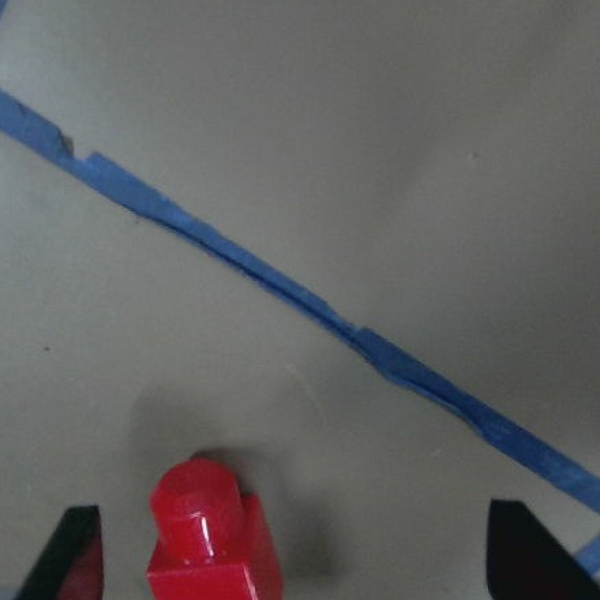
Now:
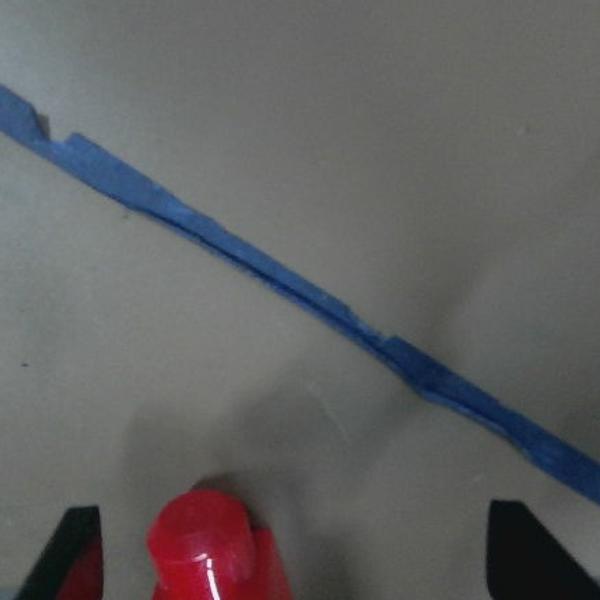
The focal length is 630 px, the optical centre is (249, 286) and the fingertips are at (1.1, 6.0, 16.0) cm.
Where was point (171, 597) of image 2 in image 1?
[169, 550]
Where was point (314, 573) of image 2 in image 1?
[295, 535]
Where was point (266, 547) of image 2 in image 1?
[253, 509]
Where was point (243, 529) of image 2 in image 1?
[233, 492]
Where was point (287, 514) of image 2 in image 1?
[271, 483]
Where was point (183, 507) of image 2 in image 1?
[182, 473]
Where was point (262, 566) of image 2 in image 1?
[249, 525]
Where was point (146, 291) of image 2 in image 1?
[153, 286]
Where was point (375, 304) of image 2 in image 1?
[348, 300]
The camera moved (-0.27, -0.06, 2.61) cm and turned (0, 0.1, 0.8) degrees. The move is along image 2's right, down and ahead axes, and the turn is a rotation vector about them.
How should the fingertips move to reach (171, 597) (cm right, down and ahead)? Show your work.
Match in image 1: (169, 550)
Lens distortion: small
Without the rotation = (169, 550) rotated by (0, -0.1, -0.8) degrees = (172, 551)
Shift in y = 551 − 597 = -46 px
Pixels from centre = 551 − 286 = 265 px
Depth = (focal length × move down − pixels from centre × move ahead) / shift = (630 × (-0.06) − 265 × 2.61) / (-46) = (-37.8 − 691.65) / (-46) = -729.45 / (-46) = 15.9 cm
Right of the camera = (x − centre x) × depth / focal length = (171 − 249) × 15.9 / 630 = -2.0 cm
Down from the camera = (y − centre y) × depth / focal length = (597 − 286) × 15.9 / 630 = 7.8 cm
From the fingertips = (right, down, depth) − fingertips = (-2.0, 7.8, 15.9) − (1.1, 6.0, 16.0) = (-3.1, 1.8, -0.1) cm
Between the fingers? no
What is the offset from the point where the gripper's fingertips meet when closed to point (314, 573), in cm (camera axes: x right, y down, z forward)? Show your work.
Match in image 1: (295, 535)
Lens distortion: small
Without the rotation = (295, 535) rotated by (0, -0.1, -0.8) degrees = (297, 534)
Shift in y = 534 − 573 = -39 px
Pixels from centre = 534 − 286 = 248 px
Depth = (focal length × move down − pixels from centre × move ahead) / shift = (630 × (-0.06) − 248 × 2.61) / (-39) = (-37.8 − 647.28) / (-39) = -685.08 / (-39) = 17.6 cm
Right of the camera = (x − centre x) × depth / focal length = (314 − 249) × 17.6 / 630 = 1.8 cm
Down from the camera = (y − centre y) × depth / focal length = (573 − 286) × 17.6 / 630 = 8.0 cm
From the fingertips = (right, down, depth) − fingertips = (1.8, 8.0, 17.6) − (1.1, 6.0, 16.0) = (0.7, 2.0, 1.6) cm
Between the fingers? no
